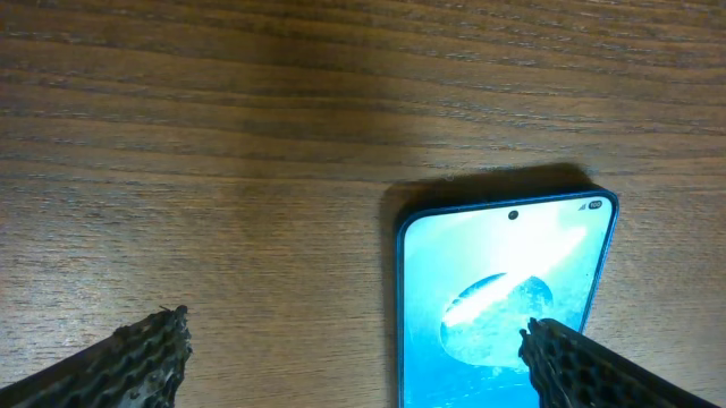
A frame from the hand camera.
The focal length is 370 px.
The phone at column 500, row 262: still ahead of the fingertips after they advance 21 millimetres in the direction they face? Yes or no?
yes
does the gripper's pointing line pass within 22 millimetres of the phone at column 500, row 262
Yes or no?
no
